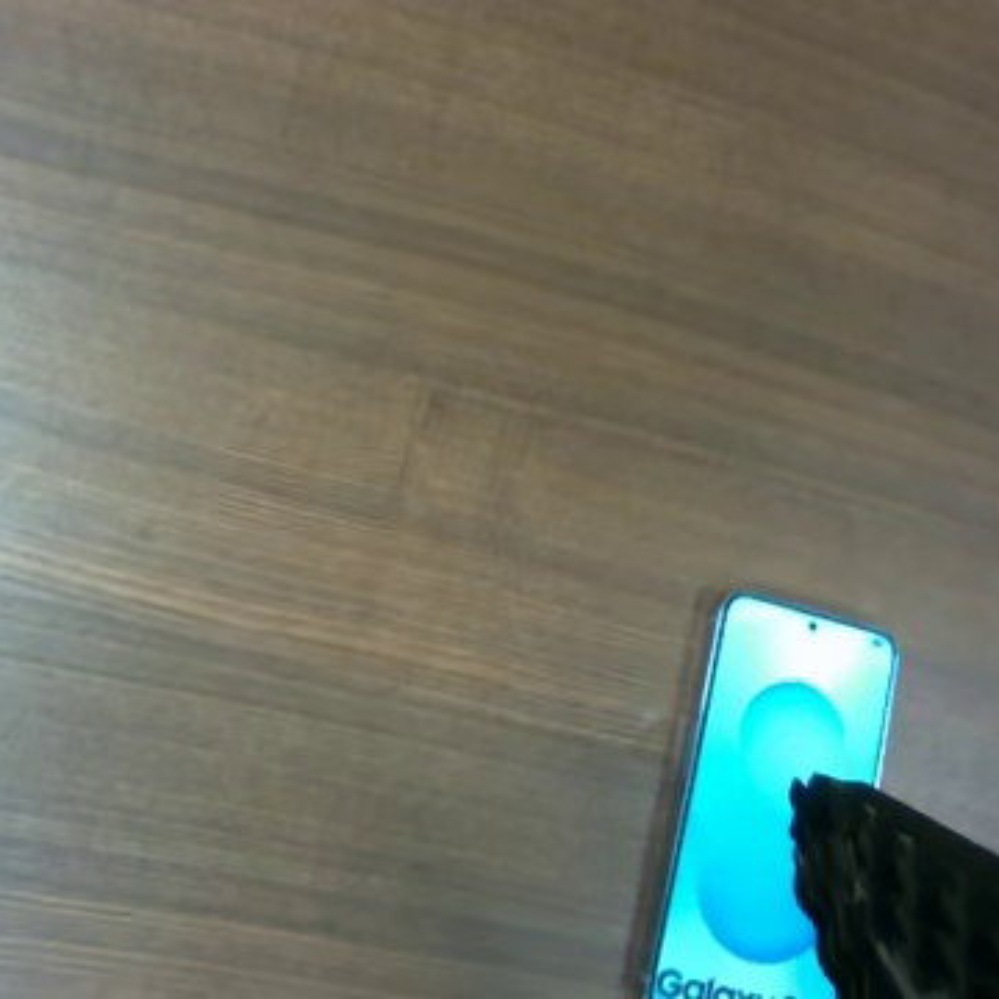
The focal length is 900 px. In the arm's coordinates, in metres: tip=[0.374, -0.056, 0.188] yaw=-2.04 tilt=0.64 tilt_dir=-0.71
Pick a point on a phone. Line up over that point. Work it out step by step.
Phone: pixel (772, 806)
Where the gripper would land: (284, 707)
Offset right in the picture ≈ 0.170 m
Offset up in the picture ≈ -0.034 m
Picture right, in the arm's axes = (cos(yaw), sin(yaw)) = (cos(-2.04), sin(-2.04)) = (-0.452, -0.892)
Picture up, in the arm's axes = (-sin(yaw), cos(yaw)) = (0.892, -0.452)
Move = offset right * picture right + offset up * picture up = 0.170 * (-0.452, -0.892) + (-0.034) * (0.892, -0.452) = (-0.107, -0.136) m
Target = tip + move = (0.374, -0.056) + (-0.107, -0.136) = (0.267, -0.192) m
Length of the move = sqrt((-0.107)^2 + (-0.136)^2) = 0.173 m
Lined up before the move (within 0.02 m)? 0.173 >= 0.02, so no
